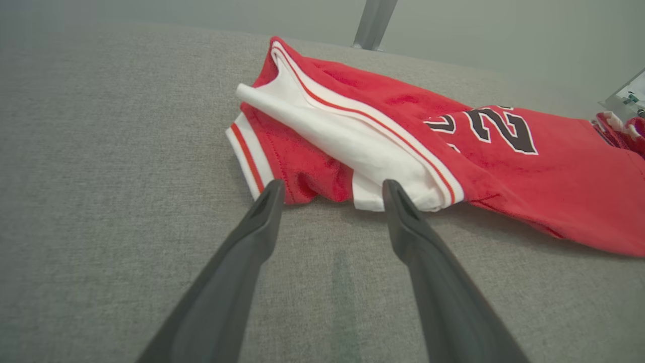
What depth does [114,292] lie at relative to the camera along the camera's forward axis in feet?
0.37

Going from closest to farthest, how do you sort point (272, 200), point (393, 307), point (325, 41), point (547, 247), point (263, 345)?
1. point (272, 200)
2. point (263, 345)
3. point (393, 307)
4. point (547, 247)
5. point (325, 41)

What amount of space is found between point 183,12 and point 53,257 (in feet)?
1.84

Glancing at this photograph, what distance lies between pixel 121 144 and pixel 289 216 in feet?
0.40

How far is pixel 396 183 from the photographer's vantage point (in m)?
0.10

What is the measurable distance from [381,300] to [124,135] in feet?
0.64

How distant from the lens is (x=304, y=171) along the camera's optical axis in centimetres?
13.8

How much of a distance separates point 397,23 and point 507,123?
1.634 ft

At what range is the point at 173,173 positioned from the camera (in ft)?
0.50

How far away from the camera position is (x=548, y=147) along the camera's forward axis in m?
0.23

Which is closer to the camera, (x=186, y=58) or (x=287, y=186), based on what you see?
(x=287, y=186)

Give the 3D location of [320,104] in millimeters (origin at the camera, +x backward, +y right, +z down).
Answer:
(-154, -2, -43)

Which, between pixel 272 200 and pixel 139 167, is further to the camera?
pixel 139 167

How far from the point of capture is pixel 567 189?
0.696 ft

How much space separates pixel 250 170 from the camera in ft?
0.45

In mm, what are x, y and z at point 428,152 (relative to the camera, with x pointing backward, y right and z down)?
(-153, 65, -13)

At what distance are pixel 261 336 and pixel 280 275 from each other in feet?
0.10

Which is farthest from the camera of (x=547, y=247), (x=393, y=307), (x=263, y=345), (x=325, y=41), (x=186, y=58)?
(x=325, y=41)

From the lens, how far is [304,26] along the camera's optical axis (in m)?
0.56

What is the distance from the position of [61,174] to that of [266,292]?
14.0 cm

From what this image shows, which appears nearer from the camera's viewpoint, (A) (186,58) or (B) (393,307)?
(B) (393,307)

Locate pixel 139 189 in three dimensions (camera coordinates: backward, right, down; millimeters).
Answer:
(-143, -108, 9)

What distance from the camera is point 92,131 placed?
159 mm
